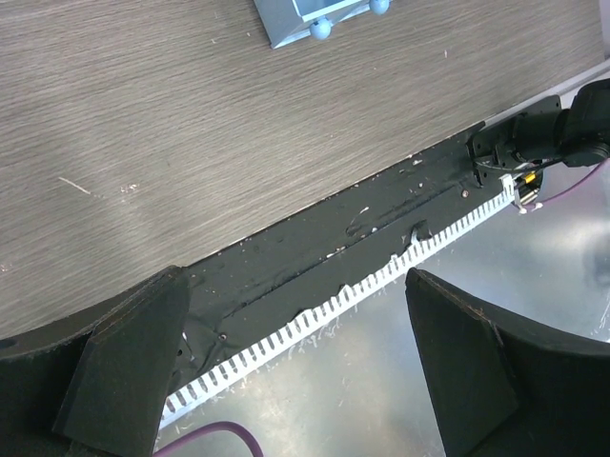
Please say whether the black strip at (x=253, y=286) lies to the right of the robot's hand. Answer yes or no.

no

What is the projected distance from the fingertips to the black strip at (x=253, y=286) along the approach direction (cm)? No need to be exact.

Looks like 11 centimeters.

